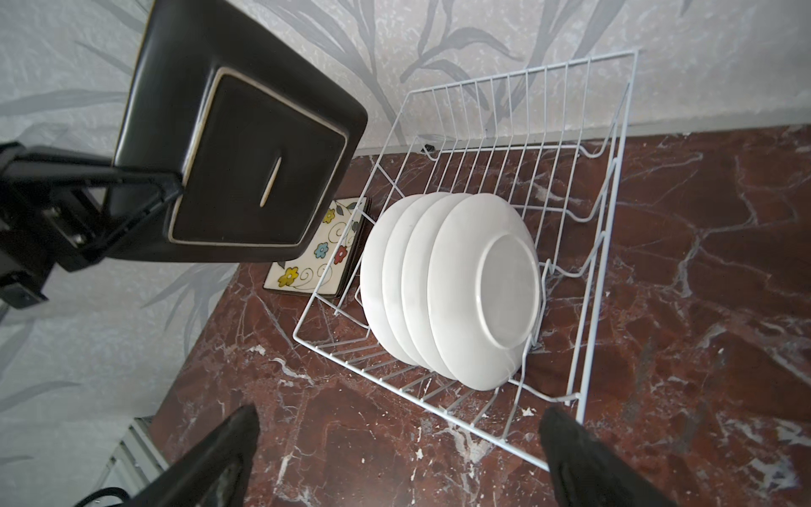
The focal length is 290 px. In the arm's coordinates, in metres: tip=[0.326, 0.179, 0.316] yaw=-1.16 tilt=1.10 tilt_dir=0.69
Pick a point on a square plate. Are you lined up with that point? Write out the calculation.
Square plate: at (263, 145)
Spot straight below the gripper: (519, 439)
Error right in the image: about -0.115 m
Error up in the image: about 0.190 m
Image right, in the arm's axes = (cos(yaw), sin(yaw)) = (cos(-1.16), sin(-1.16)) = (0.399, -0.917)
Image up, in the arm's axes = (-sin(yaw), cos(yaw)) = (0.917, 0.399)
Move = error right * image right + error up * image up = -0.115 * (0.399, -0.917) + 0.190 * (0.917, 0.399) = (0.128, 0.181) m
Goal = tip + move = (0.326, 0.179) + (0.128, 0.181) = (0.454, 0.360) m
Length of the move = sqrt(0.128^2 + 0.181^2) = 0.222 m
Lined up (within 0.02 m)? 0.222 >= 0.02, so no
